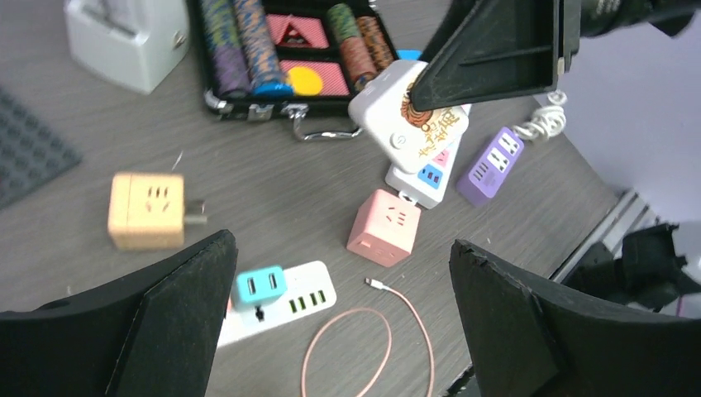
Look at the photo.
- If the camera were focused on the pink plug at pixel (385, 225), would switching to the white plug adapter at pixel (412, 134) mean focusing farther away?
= no
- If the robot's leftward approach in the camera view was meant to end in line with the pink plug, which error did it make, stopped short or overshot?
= overshot
